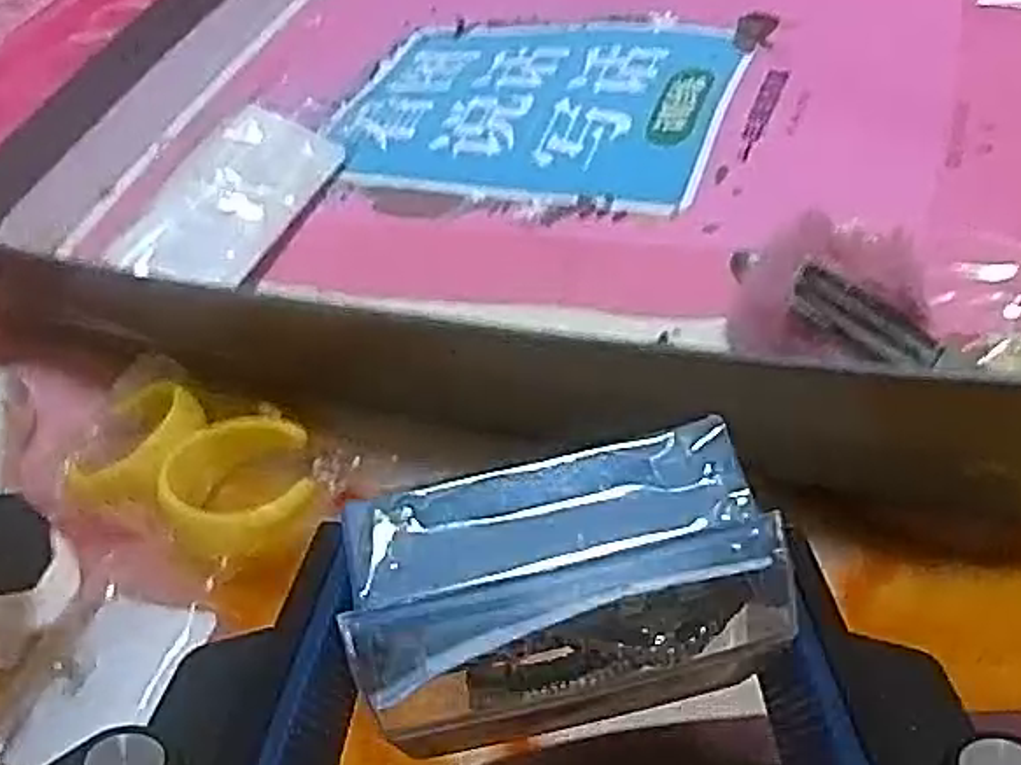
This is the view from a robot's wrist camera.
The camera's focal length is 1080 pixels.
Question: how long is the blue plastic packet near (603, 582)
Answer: 44 mm

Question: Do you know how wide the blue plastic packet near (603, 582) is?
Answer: 27 mm

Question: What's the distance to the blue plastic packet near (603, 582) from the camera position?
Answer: 98 mm

